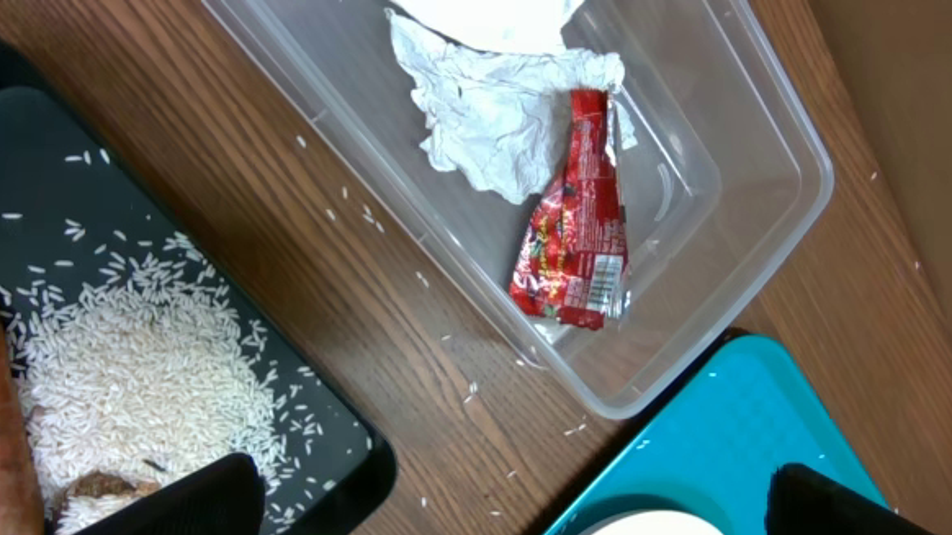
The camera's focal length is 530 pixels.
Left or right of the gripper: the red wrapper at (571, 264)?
Right, I think.
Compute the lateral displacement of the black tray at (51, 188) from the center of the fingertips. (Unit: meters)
My estimate is 0.216 m to the left.
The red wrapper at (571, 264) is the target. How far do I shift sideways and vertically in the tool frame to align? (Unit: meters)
The gripper should go 0.033 m to the right and 0.049 m down.
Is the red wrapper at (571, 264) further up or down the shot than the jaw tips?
The red wrapper at (571, 264) is further up in the shot.
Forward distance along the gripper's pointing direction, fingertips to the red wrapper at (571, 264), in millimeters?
Around 220 mm forward.
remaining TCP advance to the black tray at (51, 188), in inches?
6.7 in ahead.
